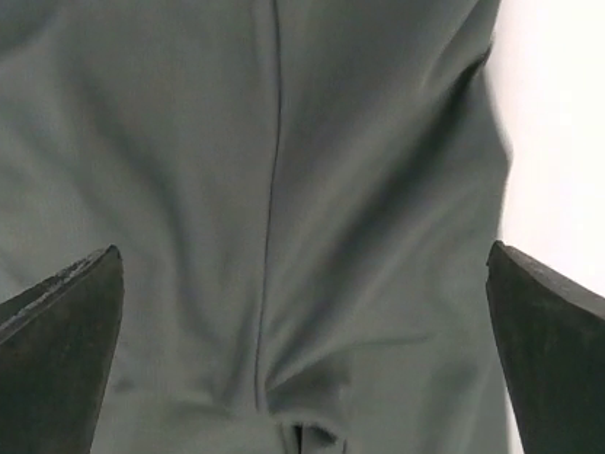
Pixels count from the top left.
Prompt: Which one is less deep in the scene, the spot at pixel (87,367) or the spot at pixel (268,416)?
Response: The spot at pixel (87,367) is closer to the camera.

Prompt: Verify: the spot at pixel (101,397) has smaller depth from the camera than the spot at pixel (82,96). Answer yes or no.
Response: yes

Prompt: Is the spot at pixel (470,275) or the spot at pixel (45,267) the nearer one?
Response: The spot at pixel (45,267), it seems.

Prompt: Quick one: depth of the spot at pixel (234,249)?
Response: 0.241 metres.

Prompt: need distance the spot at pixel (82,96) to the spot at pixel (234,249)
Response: It's about 0.078 metres.

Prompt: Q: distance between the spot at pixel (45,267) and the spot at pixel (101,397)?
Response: That's roughly 0.104 metres.

